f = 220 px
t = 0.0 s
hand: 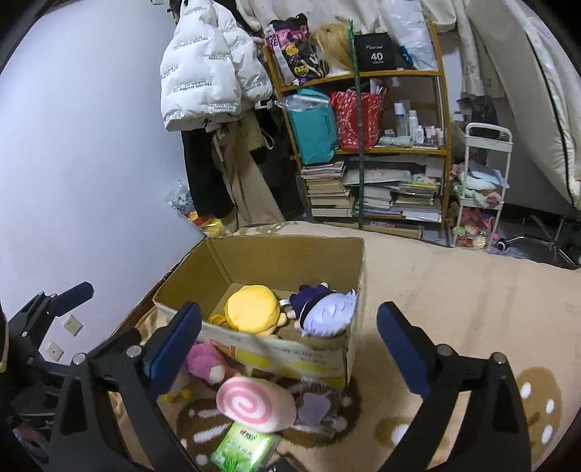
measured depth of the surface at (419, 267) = 327 millimetres.
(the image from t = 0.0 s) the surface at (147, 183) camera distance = 947 millimetres.
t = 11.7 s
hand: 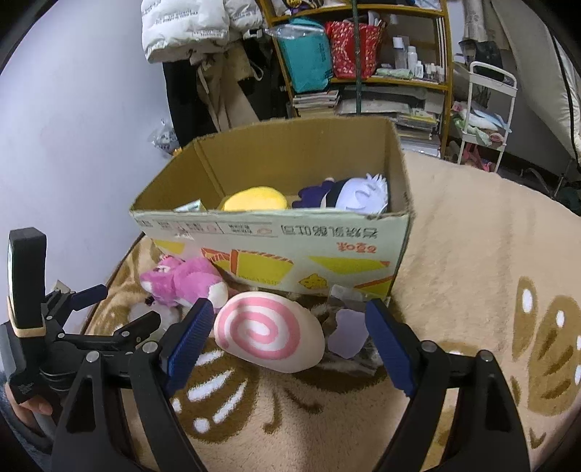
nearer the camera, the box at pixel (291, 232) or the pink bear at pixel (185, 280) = The box.
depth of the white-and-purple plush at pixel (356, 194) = 197 millimetres.
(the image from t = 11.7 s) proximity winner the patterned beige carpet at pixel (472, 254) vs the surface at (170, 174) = The patterned beige carpet at pixel (472, 254).
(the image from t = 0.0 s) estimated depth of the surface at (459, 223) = 689 millimetres.
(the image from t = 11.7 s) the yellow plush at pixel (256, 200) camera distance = 244 millimetres.
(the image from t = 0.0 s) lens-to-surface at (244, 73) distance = 658 millimetres.
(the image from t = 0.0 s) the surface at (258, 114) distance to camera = 953 millimetres.
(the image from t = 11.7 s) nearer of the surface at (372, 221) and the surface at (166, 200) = The surface at (372, 221).
